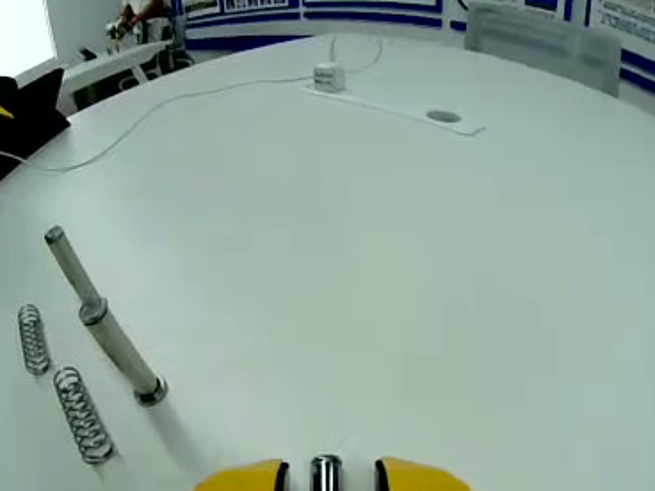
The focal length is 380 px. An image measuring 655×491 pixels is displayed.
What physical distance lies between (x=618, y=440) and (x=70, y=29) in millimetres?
4936

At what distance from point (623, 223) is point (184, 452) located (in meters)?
0.34

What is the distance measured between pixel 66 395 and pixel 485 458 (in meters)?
0.19

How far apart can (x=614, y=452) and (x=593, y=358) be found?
2.05 inches

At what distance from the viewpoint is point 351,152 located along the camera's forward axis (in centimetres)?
32.7

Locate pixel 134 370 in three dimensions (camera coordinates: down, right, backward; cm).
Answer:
(4.9, -7.9, -13.3)

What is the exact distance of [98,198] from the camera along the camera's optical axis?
30.4 centimetres

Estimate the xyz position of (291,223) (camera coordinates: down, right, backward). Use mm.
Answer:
(-15, -24, -245)

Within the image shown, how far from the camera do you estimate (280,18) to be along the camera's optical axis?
2758mm

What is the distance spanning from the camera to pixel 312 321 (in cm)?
17.9

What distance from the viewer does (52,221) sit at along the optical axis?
0.938ft

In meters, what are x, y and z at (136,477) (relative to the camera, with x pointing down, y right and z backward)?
(0.091, -0.079, -0.116)

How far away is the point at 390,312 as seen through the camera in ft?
0.59

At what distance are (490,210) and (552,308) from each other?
93mm

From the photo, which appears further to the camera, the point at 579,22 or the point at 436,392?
the point at 579,22

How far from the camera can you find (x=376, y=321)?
177 mm

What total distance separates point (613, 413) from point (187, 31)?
15.982 feet

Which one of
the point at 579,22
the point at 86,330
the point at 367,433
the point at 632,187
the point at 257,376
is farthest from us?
the point at 579,22

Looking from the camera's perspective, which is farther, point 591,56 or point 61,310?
point 591,56

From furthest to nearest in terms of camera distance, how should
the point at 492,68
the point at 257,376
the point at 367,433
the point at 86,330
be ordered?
the point at 492,68 → the point at 86,330 → the point at 257,376 → the point at 367,433

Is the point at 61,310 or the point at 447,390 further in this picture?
the point at 61,310

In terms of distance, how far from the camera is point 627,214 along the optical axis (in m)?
0.25

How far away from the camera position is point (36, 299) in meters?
0.20
